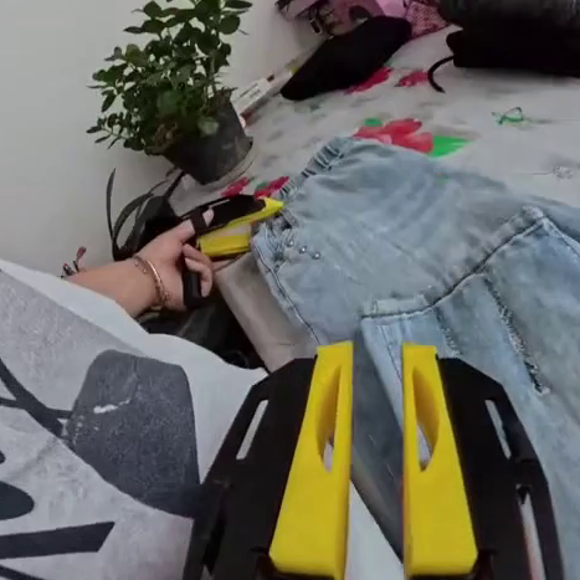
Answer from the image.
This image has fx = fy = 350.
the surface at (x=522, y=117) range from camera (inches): 16.6
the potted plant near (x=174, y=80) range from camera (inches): 25.0
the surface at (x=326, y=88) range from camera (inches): 35.3
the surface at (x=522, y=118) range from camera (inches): 16.6
